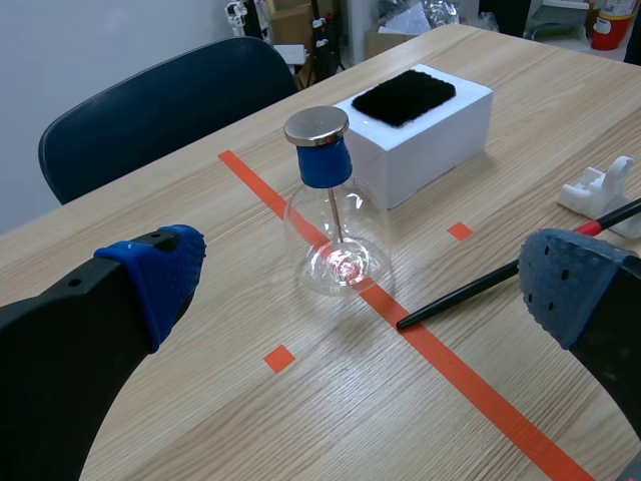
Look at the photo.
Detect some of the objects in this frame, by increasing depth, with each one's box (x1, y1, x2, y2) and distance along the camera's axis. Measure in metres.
1. clear glass bottle: [284, 106, 391, 296]; 0.317 m
2. white plastic part: [558, 156, 641, 238]; 0.369 m
3. white foam box: [337, 64, 493, 208]; 0.395 m
4. black fuzzy pad: [352, 70, 456, 127]; 0.424 m
5. dark blue chair: [39, 37, 297, 203]; 0.609 m
6. red container: [592, 0, 638, 50]; 1.943 m
7. cardboard box: [366, 24, 417, 59]; 2.212 m
8. cardboard box: [294, 57, 314, 90]; 2.221 m
9. cardboard box: [271, 3, 312, 51]; 2.226 m

